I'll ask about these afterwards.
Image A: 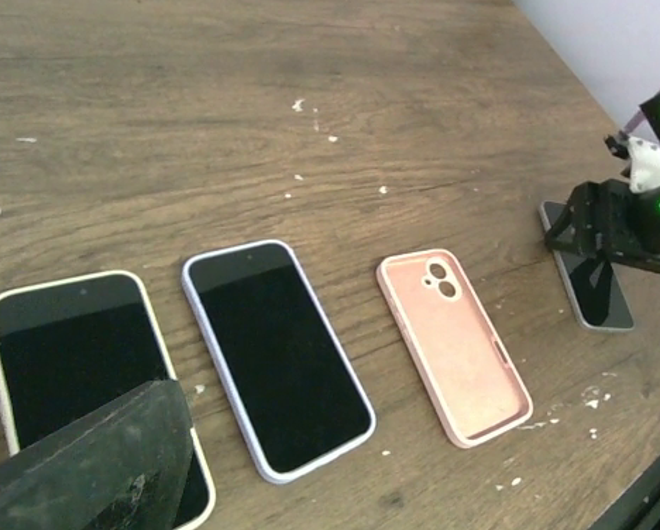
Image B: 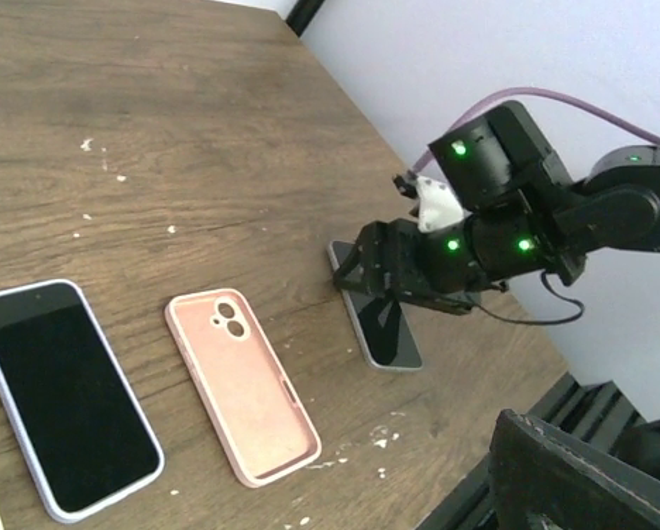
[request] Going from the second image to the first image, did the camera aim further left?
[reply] yes
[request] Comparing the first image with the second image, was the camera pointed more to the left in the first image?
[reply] yes
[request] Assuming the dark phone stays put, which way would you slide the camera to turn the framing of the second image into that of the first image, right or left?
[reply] left
